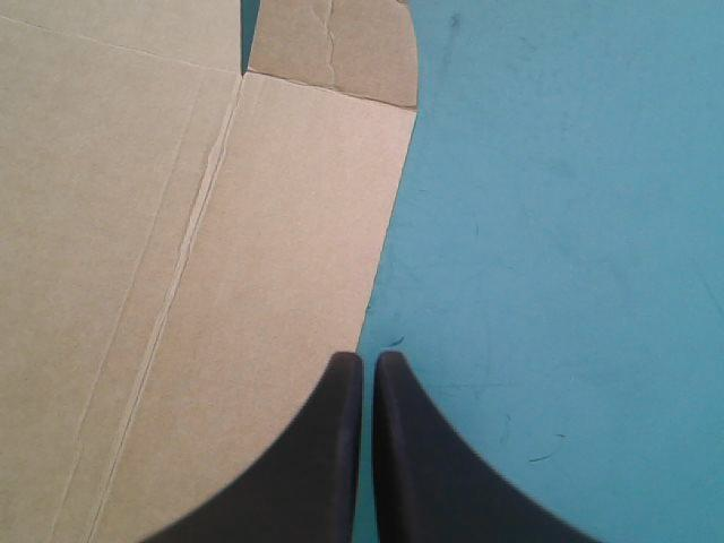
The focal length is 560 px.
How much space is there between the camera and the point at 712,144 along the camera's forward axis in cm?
30.0

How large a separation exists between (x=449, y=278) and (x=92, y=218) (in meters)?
0.19

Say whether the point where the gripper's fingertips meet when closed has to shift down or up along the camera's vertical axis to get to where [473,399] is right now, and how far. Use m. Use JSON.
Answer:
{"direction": "down", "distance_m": 0.043}

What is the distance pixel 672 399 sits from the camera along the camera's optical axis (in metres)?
0.27

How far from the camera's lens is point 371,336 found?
0.28 metres

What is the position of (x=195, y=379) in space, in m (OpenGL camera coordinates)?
(-0.082, -0.066, -0.277)

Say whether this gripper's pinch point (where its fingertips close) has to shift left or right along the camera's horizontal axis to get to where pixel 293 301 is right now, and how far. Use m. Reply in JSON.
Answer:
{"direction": "left", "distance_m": 0.036}

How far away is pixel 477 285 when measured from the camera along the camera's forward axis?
0.29 m

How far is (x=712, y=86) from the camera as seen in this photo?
0.31 m

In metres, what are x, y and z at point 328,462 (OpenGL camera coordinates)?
(-0.004, -0.030, -0.077)

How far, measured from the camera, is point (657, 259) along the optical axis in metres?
0.29

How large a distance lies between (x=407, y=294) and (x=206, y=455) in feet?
0.41

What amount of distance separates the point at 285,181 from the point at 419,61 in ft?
0.33

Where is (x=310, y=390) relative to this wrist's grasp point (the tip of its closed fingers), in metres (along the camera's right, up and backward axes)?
(-0.026, -0.040, -0.153)

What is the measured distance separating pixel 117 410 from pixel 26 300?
7.5cm

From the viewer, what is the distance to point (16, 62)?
1.050 feet

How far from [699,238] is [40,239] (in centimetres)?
34.1

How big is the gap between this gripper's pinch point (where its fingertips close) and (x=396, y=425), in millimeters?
35

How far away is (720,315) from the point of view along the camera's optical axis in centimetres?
27.9

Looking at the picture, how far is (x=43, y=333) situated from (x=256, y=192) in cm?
12.7

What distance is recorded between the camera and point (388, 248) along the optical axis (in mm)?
291

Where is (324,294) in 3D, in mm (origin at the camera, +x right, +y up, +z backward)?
(-19, -25, -286)
